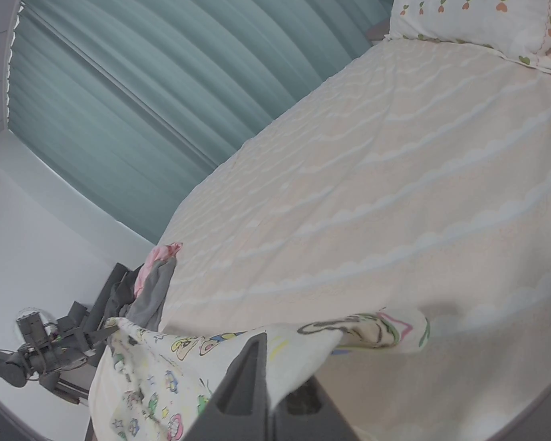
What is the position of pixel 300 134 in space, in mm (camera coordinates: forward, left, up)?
(574, -73, 246)

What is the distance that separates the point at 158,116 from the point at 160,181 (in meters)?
0.61

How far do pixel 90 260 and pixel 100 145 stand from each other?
1.35 meters

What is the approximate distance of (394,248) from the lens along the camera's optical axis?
0.618 ft

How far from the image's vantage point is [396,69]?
40.0cm

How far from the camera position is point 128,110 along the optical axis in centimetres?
123.0

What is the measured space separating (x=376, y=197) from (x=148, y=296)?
0.65 metres

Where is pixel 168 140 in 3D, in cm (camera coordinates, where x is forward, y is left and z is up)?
(141.2, 81.2, 61.6)

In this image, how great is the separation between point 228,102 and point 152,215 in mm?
1514

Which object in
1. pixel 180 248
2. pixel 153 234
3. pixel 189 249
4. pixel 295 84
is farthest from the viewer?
pixel 153 234

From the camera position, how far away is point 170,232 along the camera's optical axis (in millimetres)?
1133

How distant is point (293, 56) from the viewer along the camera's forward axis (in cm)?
99.2

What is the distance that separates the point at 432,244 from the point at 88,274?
2869 millimetres

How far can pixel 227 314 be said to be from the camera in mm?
302

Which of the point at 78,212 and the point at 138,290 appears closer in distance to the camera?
the point at 138,290

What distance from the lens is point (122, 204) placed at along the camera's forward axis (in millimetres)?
1975

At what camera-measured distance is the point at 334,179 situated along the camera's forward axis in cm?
32.4

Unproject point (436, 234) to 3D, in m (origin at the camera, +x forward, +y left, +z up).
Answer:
(0.163, -0.149, -0.012)

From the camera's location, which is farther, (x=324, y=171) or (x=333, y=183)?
(x=324, y=171)

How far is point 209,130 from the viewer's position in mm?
1349

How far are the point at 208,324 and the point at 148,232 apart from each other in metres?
2.45

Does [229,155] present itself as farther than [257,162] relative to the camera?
Yes

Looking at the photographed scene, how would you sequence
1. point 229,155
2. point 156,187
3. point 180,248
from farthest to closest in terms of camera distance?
point 156,187
point 229,155
point 180,248
